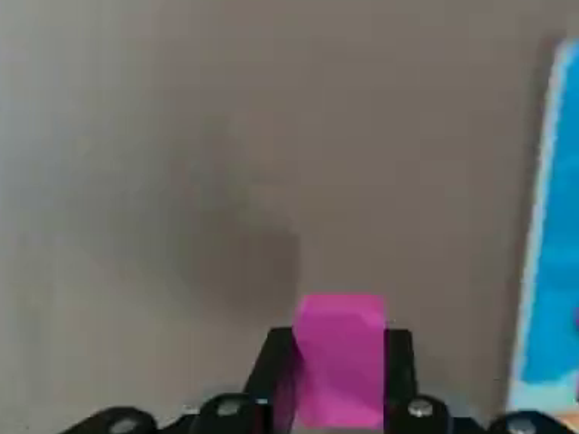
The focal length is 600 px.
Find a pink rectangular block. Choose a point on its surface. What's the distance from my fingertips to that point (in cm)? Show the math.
Where the fingertips would meet: at (342, 361), depth ≈ 15.6 cm
Pink rectangular block: at (338, 329), depth ≈ 15.0 cm
Ahead = object depth - fingertip depth = 15.0 - 15.6 = -0.6 cm
Right of the fingertips ≈ -0.1 cm
Down from the fingertips ≈ -1.0 cm
Total distance = √(ahead² + right² + down²) = √((-0.6)² + (-0.1)² + (-1.0)²) = 1.2 cm
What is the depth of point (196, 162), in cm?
18.4
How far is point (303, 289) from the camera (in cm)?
19.7
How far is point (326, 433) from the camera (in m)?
0.210
